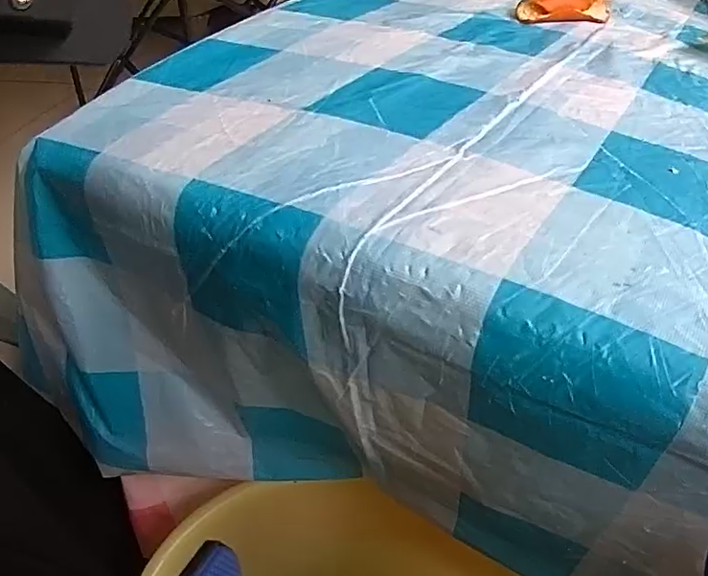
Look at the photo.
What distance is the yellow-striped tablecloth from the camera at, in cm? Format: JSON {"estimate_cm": null}
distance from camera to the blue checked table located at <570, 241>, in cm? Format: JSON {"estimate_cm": 15.5}
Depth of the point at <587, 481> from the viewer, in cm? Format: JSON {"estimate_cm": 15.5}
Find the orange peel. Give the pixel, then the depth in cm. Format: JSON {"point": [562, 8], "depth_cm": 31.3}
